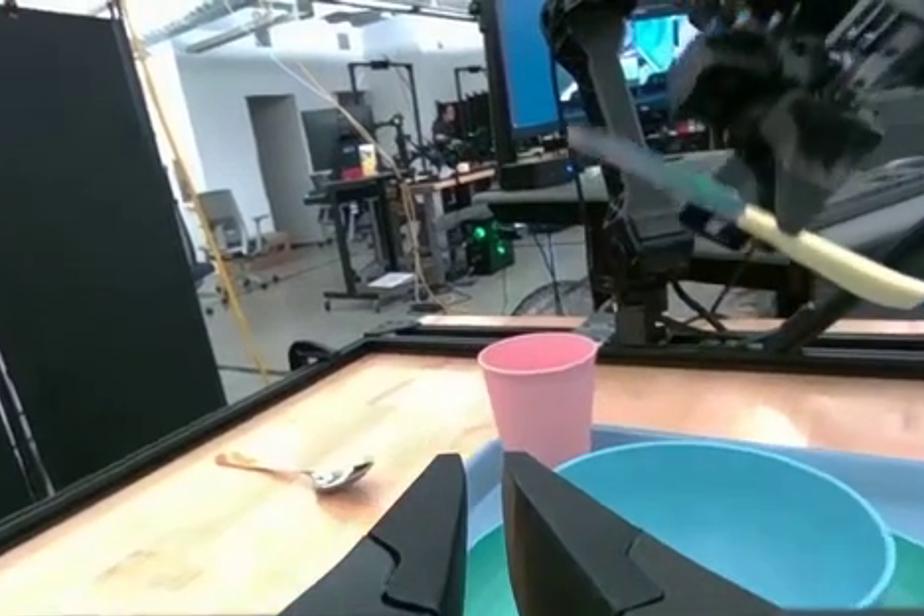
how much to nudge the hand left or right for the cup at pixel (x=541, y=395)
Measure in inches.

Maybe 2.9 inches to the right.

Horizontal alignment with the raised knife at pixel (x=846, y=265) requires moving which way, left or right?

Looks like right.

How much should the claw move across and up or down to aim at the bowl at pixel (x=727, y=502)? Measure in inches.

You'd go 5.9 inches to the right and 4.9 inches down.

What's the distance from my viewpoint to the bowl at pixel (x=727, y=502)? Measure in inches.

Depth: 12.9 inches.

Moving forward 20 inches along where it's aimed, does the hand stay short of the cup at pixel (x=541, y=395)?

no

